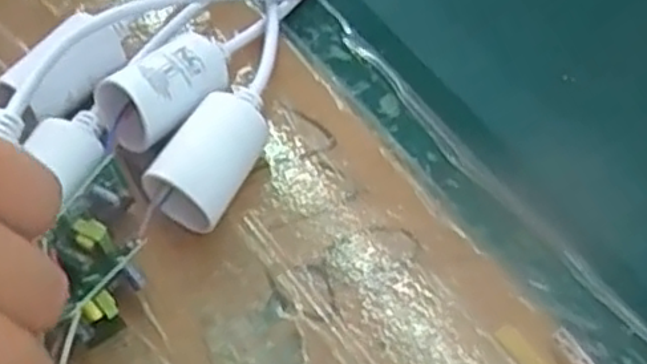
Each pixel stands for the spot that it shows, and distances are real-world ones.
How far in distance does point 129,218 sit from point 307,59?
10.4 centimetres

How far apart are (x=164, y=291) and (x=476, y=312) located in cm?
10.8

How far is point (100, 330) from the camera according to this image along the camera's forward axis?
0.28m

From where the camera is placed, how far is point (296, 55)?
1.117ft

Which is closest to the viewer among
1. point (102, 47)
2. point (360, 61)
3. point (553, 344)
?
point (553, 344)

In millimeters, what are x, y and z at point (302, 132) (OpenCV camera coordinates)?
(-8, -19, 322)

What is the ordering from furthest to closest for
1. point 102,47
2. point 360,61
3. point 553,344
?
point 360,61 > point 102,47 > point 553,344

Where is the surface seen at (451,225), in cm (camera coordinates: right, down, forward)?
(4.6, 1.6, 30.4)

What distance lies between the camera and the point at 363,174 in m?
0.32

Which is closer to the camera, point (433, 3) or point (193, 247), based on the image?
point (193, 247)

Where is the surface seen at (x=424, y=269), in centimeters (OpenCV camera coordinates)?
(3.6, 3.1, 29.6)

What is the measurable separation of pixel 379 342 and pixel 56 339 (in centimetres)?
10.3

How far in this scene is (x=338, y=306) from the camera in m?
0.29

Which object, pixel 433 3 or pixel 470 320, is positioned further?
pixel 433 3

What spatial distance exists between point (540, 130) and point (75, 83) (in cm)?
18.2

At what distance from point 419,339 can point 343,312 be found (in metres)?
0.03

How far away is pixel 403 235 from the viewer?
0.30m

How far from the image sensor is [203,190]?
288 millimetres

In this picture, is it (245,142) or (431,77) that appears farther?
(431,77)

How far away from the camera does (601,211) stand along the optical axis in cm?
32.0

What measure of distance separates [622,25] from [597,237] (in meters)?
0.11

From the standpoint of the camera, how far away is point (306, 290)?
29.0cm

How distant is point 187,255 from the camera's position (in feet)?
0.97
